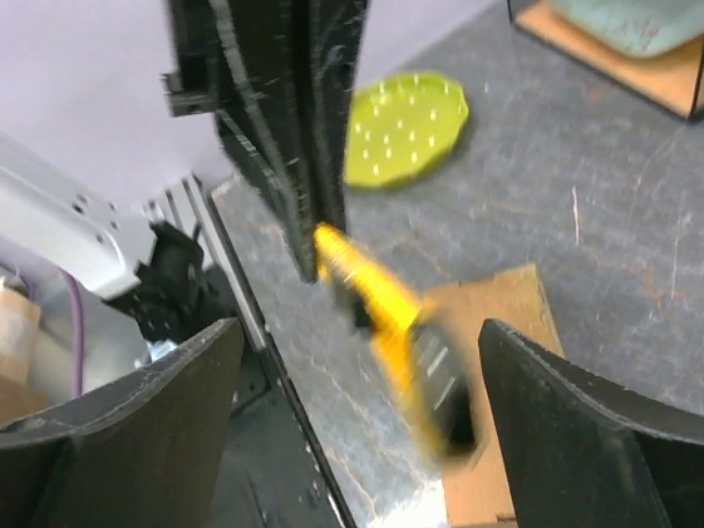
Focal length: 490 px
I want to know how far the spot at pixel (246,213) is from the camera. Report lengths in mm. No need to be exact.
It's roughly 653 millimetres from the lens.

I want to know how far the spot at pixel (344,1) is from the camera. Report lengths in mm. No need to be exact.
It's roughly 156 millimetres from the lens.

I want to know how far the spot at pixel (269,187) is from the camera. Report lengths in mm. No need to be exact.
It's roughly 210 millimetres from the lens.

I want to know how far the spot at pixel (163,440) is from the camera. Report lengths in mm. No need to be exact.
It's roughly 95 millimetres from the lens.

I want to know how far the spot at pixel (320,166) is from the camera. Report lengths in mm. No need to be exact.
It's roughly 188 millimetres from the lens.

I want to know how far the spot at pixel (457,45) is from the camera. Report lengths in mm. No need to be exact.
It's roughly 680 millimetres from the lens.

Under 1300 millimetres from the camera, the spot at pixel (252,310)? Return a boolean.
true

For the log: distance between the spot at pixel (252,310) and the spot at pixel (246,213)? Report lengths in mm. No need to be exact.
Somewhere around 161 millimetres.

